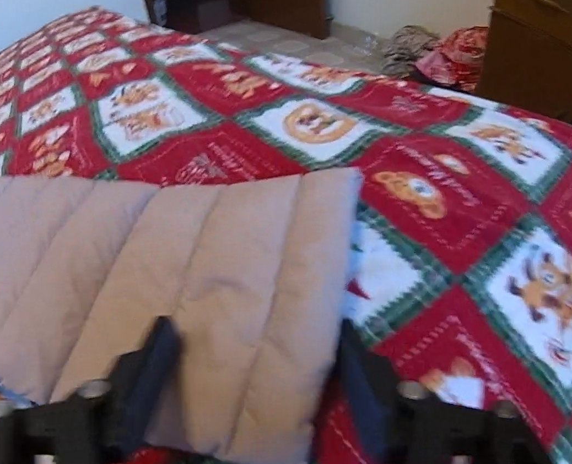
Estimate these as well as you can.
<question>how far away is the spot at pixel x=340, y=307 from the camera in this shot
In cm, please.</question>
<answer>About 12.3 cm.</answer>
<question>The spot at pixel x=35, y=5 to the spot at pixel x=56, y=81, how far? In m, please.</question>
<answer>About 1.830 m.</answer>
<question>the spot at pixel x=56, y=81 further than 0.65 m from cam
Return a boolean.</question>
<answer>False</answer>
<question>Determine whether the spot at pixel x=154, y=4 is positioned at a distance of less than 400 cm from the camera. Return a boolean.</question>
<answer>True</answer>
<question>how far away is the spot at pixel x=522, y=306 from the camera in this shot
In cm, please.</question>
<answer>About 13.0 cm.</answer>
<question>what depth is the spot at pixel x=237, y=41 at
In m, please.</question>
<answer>About 2.060 m.</answer>
